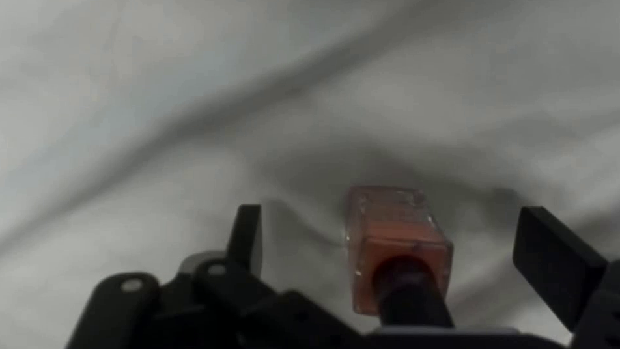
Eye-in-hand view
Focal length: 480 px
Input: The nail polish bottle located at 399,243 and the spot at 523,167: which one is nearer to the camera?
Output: The nail polish bottle located at 399,243 is nearer the lens.
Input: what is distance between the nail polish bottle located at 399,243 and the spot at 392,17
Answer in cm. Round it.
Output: approx 7 centimetres
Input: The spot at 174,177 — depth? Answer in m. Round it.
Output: Around 0.17 metres.
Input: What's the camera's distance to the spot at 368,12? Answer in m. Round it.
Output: The camera is 0.15 metres from the spot at 368,12.
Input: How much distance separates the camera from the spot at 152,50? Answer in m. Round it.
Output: Looks like 0.16 metres.
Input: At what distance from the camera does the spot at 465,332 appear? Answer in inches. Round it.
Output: Roughly 4 inches from the viewpoint.
